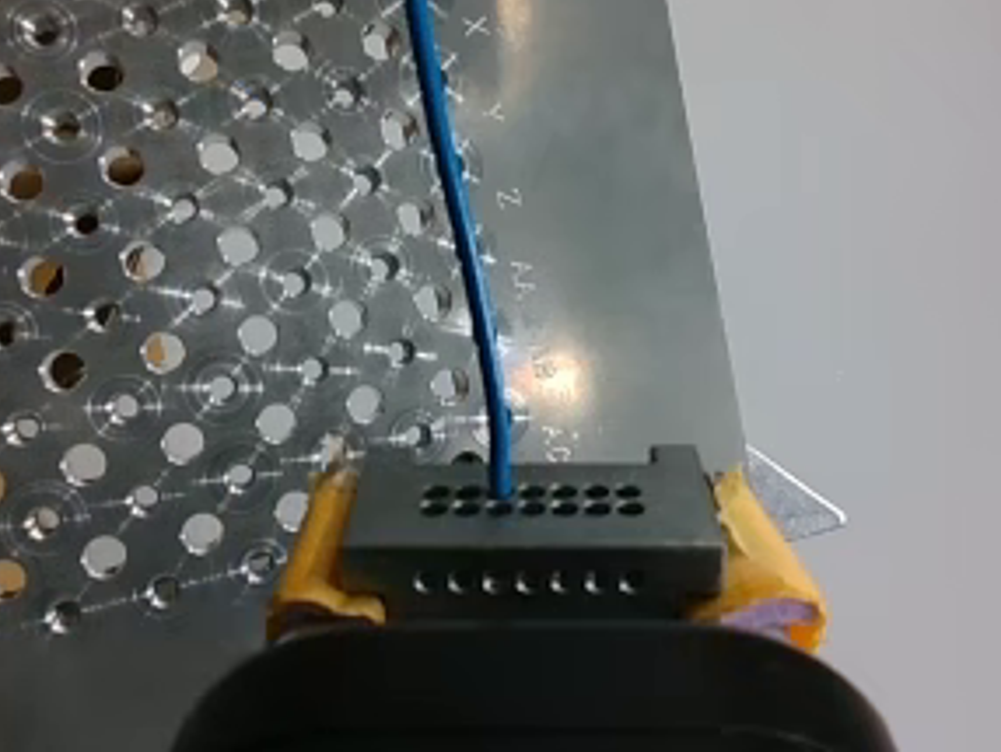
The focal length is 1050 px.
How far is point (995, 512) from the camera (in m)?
1.006
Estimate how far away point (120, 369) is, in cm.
22.4
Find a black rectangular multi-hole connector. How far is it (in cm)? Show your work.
Pixel: (600, 547)
Endpoints: (348, 533), (719, 533)
Size in pixels = 719 - 348 = 371 px
True size ≈ 4.0 cm
Depth = focal length · true size / size in pixels = 1050 · 4.0 / 371 = 11.3 cm
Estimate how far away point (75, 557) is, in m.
0.222
